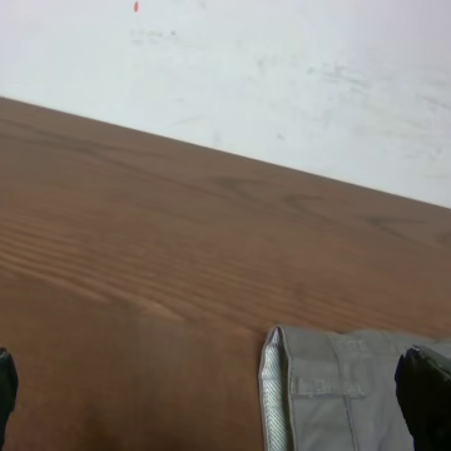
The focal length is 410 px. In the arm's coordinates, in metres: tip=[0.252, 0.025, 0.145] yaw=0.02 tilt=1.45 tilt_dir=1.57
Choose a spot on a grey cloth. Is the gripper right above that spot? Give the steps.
Grey cloth: pixel (326, 377)
Going straight down, the gripper lands: below the picture
Gap right in the picture ~ 0.119 m
Gap up in the picture ~ 0.124 m
Picture right, in the arm's axes = (cos(yaw), sin(yaw)) = (cos(0.02), sin(0.02)) = (1.000, 0.020)
Picture up, in the arm's axes = (-sin(yaw), cos(yaw)) = (-0.020, 1.000)
Move = gap right * picture right + gap up * picture up = 0.119 * (1.000, 0.020) + 0.124 * (-0.020, 1.000) = (0.117, 0.126) m
Goal = tip + move = (0.252, 0.025) + (0.117, 0.126) = (0.369, 0.151) m
Distance to move = sqrt(0.117**2 + 0.126**2) = 0.172 m
Lined up (within 0.02 m)? 0.172 >= 0.02, so no
